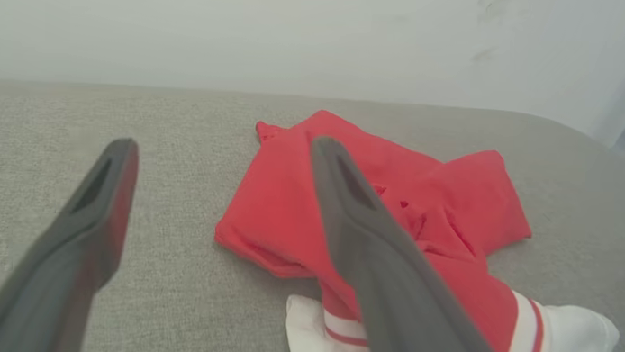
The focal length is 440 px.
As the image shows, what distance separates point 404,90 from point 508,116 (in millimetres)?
212

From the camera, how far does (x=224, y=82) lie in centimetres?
68.0

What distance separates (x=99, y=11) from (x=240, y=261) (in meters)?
0.461

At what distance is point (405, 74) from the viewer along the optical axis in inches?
31.49

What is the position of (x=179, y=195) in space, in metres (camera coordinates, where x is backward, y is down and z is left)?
(-0.300, 0.014, 0.093)

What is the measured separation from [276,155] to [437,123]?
295 mm

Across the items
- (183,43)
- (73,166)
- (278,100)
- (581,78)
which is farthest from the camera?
(581,78)

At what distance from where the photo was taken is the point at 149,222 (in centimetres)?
27.1

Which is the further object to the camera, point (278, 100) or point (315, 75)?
point (315, 75)

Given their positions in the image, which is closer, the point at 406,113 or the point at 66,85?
the point at 66,85

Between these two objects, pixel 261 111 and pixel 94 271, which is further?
pixel 261 111

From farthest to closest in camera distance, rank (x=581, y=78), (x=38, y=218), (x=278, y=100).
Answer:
(x=581, y=78) > (x=278, y=100) > (x=38, y=218)

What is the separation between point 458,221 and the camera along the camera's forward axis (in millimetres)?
348

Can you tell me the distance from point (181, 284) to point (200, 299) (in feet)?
0.046

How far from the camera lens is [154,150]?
1.099 feet

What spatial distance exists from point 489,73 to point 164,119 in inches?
27.10

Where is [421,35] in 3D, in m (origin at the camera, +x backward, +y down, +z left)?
(-0.762, -0.240, -0.183)

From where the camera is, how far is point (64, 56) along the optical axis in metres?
0.561

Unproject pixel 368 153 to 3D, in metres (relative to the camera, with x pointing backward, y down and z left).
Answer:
(-0.387, -0.020, -0.046)

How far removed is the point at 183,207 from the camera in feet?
0.953

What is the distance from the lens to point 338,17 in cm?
68.6

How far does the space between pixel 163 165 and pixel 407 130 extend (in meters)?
0.280

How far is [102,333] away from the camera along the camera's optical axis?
8.25 inches
